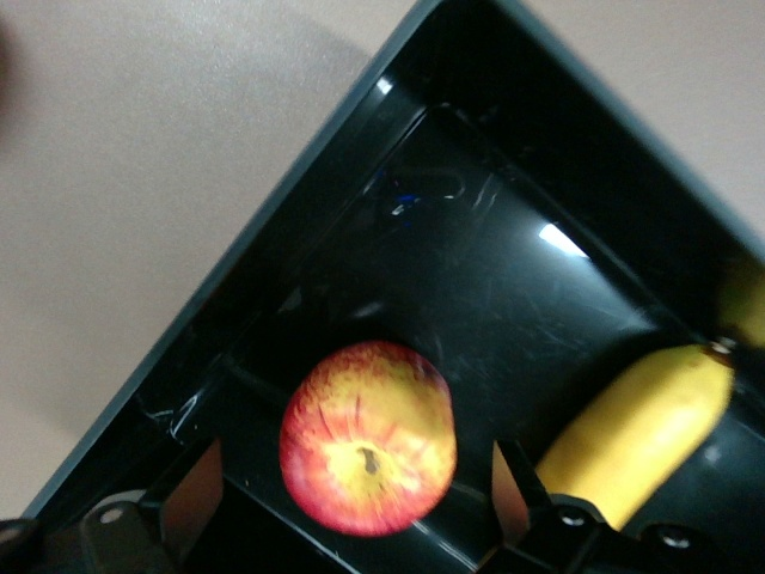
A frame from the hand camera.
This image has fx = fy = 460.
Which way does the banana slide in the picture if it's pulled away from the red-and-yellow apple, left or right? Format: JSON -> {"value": "right"}
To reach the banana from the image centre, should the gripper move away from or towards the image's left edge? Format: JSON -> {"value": "away from"}
